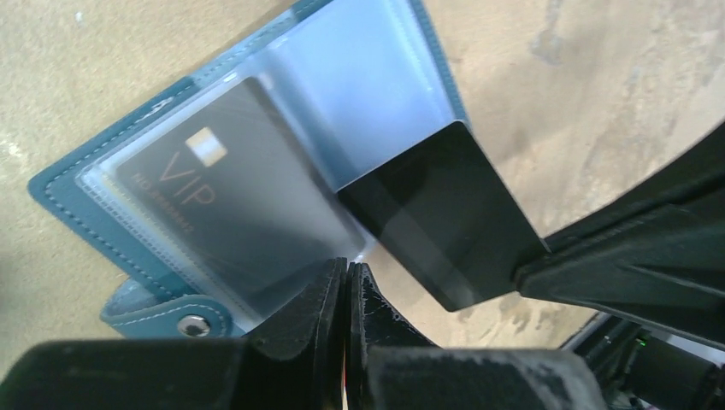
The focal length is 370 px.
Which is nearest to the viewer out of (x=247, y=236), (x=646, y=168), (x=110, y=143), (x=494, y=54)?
(x=110, y=143)

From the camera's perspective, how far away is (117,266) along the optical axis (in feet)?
0.397

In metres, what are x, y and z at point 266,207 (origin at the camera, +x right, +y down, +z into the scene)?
(-0.038, 0.000, 0.138)

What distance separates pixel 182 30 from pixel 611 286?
18.0cm

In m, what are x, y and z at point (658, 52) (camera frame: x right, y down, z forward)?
(0.232, -0.125, 0.290)

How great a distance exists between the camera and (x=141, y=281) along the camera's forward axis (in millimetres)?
126

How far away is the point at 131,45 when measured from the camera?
114mm

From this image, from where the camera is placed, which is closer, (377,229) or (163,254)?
(163,254)

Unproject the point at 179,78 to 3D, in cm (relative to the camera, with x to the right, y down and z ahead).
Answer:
(-6.4, -4.4, 12.3)

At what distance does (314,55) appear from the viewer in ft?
0.454

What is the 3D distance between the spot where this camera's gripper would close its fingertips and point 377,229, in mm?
20

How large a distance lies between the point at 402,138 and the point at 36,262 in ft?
0.463

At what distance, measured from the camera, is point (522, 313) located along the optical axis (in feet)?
0.897

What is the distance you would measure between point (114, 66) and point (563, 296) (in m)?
0.181

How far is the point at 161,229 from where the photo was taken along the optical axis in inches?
4.84

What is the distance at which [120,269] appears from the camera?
0.415 ft

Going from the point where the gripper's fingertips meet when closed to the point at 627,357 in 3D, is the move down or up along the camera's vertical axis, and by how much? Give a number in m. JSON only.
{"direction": "down", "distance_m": 0.125}

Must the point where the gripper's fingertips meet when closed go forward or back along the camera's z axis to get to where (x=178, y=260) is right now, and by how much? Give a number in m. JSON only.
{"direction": "back", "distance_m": 0.020}

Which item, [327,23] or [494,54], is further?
[494,54]

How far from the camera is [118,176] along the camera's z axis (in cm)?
11.3

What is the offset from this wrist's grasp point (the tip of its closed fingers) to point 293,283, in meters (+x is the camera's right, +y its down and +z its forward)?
(-0.023, 0.007, 0.004)

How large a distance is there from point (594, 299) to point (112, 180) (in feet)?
0.587

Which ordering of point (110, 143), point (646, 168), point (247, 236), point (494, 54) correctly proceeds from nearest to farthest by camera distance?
point (110, 143), point (247, 236), point (494, 54), point (646, 168)

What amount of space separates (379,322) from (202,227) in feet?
0.255

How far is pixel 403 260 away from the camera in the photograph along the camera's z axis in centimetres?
15.9

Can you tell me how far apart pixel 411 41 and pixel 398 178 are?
67 mm

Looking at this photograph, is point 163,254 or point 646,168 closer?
point 163,254
